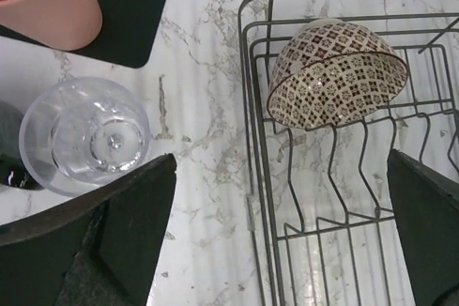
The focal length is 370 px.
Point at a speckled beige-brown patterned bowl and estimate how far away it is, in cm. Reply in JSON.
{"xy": [339, 72], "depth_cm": 27.9}
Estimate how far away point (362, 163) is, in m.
0.382
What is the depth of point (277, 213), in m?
0.358
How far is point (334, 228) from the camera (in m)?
0.367
